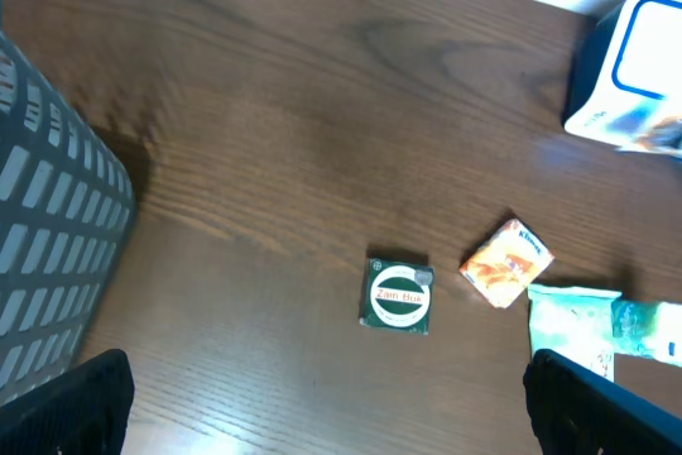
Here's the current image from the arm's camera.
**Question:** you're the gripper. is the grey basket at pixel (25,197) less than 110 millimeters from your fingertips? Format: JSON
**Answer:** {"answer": false}

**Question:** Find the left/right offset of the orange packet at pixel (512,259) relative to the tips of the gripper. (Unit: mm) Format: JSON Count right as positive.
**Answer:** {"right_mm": 179}

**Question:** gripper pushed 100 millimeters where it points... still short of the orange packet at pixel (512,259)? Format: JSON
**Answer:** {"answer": true}

